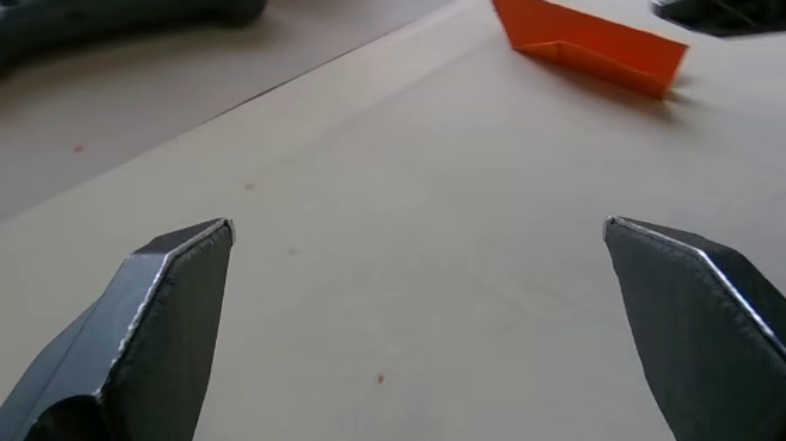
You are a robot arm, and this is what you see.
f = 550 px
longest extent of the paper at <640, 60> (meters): 0.121
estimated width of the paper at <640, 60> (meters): 0.035
